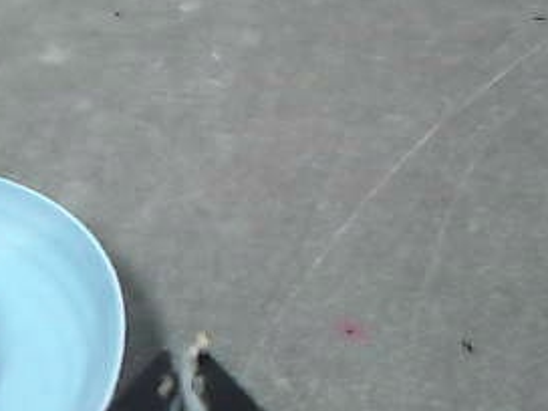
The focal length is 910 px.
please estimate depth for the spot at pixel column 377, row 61 The spot at pixel column 377, row 61 sits about 44.9 cm away.
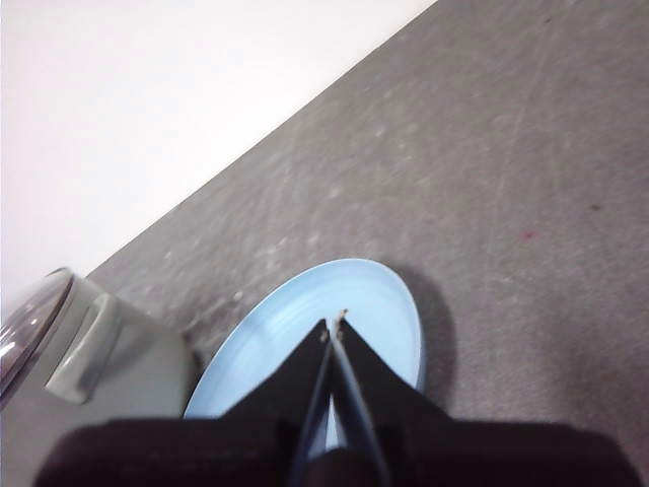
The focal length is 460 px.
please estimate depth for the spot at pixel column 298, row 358 The spot at pixel column 298, row 358 sits about 10.2 cm away.
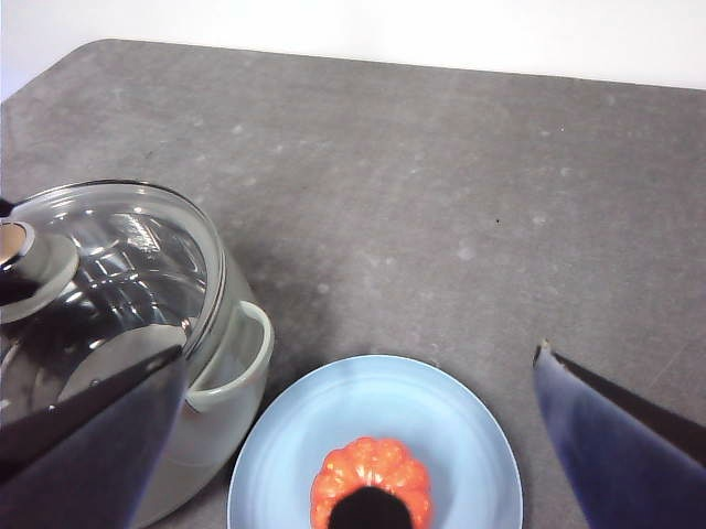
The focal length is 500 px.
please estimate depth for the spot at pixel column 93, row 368 The spot at pixel column 93, row 368 sits about 44.4 cm away.
